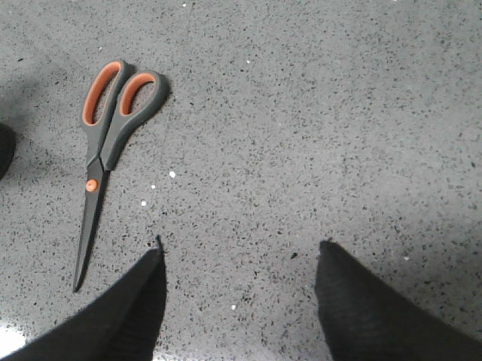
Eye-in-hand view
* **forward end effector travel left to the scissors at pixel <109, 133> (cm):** 20.5
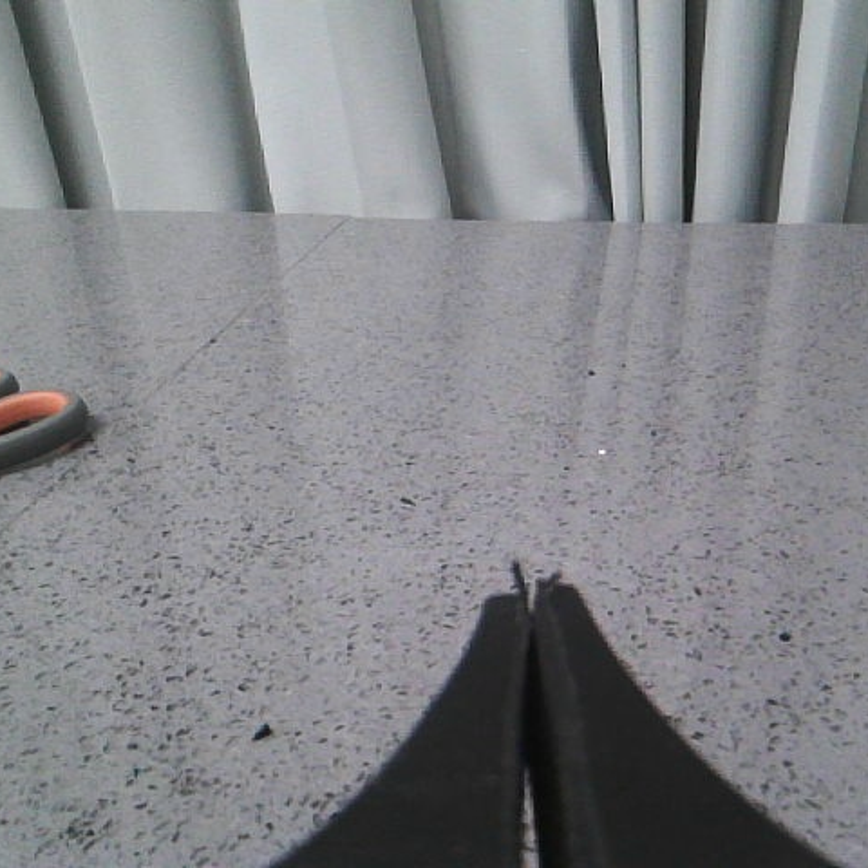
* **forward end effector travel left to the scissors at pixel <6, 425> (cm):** 21.8
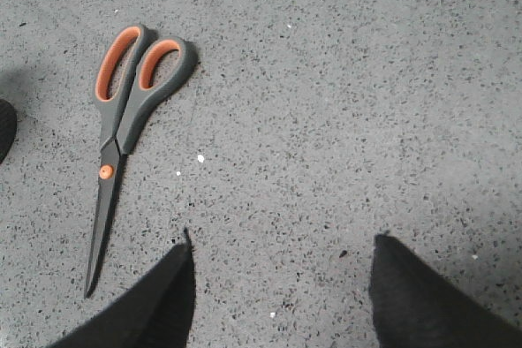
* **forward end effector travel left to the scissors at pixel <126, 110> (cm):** 20.5
